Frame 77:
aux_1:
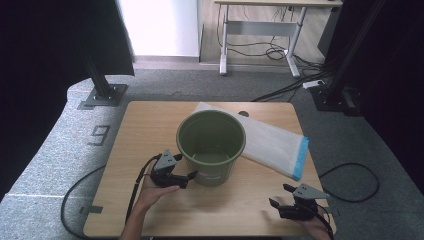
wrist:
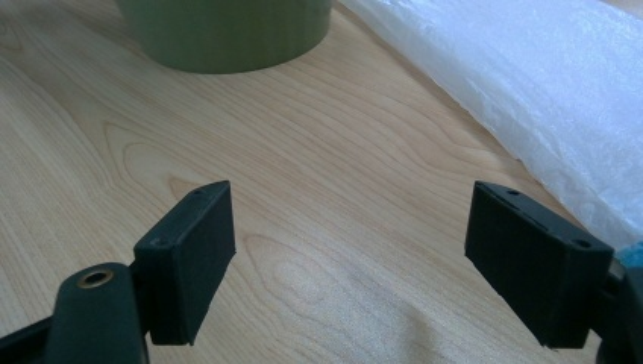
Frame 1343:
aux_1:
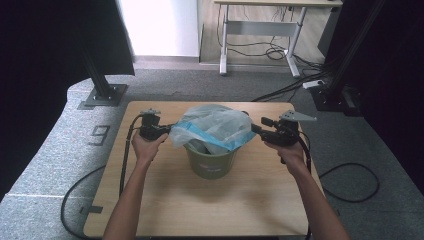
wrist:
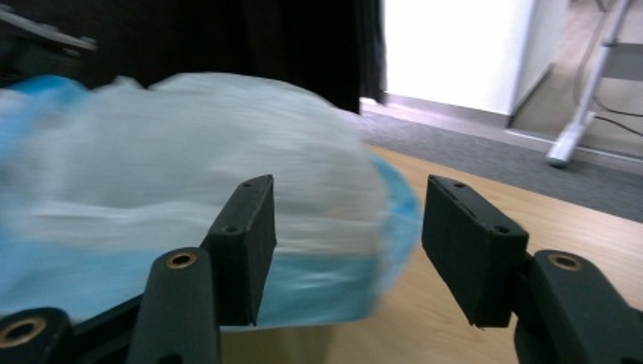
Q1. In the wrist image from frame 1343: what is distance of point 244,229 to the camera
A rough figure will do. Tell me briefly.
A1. The camera is 8 centimetres from point 244,229.

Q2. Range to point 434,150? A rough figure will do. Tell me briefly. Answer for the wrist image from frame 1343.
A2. 159 centimetres, roughly.

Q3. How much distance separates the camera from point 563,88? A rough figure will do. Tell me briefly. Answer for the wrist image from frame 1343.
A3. Point 563,88 sits about 187 centimetres away.

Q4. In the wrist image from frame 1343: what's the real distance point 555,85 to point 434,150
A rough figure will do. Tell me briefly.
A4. I'd say 97 centimetres.

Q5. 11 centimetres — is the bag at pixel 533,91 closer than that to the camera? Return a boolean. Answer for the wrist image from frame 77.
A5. false

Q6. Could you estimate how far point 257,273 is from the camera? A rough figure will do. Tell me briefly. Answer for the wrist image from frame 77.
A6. About 14 centimetres from the camera.

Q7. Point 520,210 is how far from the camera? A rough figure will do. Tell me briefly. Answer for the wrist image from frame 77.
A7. 8 centimetres from the camera.

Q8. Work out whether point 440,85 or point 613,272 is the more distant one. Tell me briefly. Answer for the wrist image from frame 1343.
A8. point 440,85

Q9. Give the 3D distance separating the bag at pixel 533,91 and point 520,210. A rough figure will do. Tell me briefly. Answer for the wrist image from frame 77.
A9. It's about 18 centimetres.

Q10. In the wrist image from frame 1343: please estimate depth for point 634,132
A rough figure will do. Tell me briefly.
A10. Its depth is about 148 centimetres.

